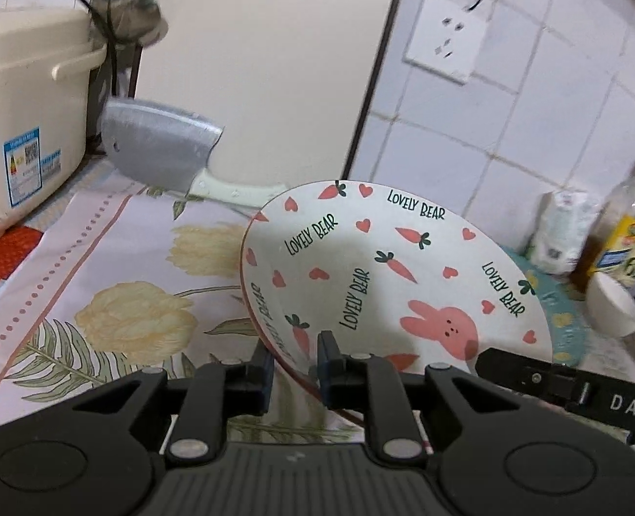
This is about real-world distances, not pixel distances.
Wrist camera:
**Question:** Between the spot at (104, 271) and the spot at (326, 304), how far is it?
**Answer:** Looks like 199 mm.

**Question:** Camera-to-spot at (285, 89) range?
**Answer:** Roughly 367 mm.

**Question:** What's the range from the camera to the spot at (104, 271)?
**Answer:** Its depth is about 270 mm.

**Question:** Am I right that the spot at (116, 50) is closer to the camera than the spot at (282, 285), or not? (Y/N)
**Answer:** N.

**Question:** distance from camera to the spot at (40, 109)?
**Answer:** 237 mm from the camera.

